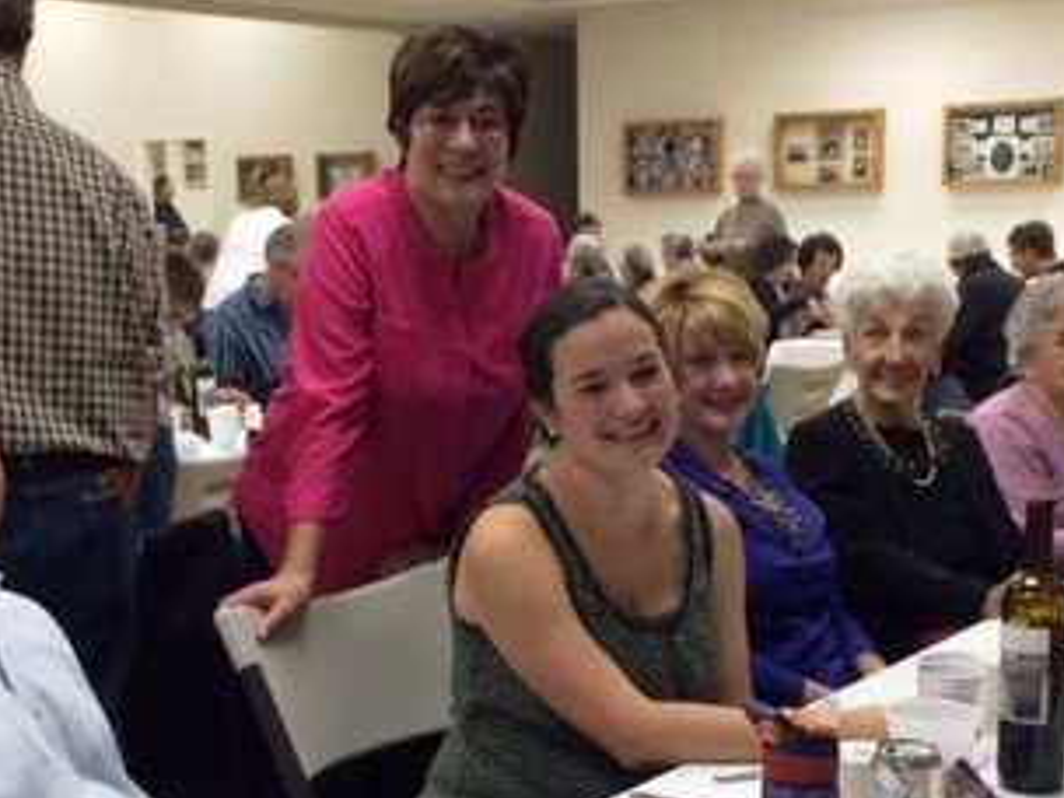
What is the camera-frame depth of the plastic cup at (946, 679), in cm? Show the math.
Opposite edges: (915, 678), (985, 678)
Real span across the view ~ 8.2 cm
Apparent span = 985 - 915 = 70 px
Focal length ~ 1820 px
Distance = focal length * real span / apparent span = 1820 * 8.2 / 70 = 213.2 cm
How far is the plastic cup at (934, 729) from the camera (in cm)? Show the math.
Opposite edges: (887, 730), (980, 730)
Real span across the view ~ 9.8 cm
Apparent span = 980 - 887 = 93 px
Distance = focal length * real span / apparent span = 1820 * 9.8 / 93 = 191.8 cm
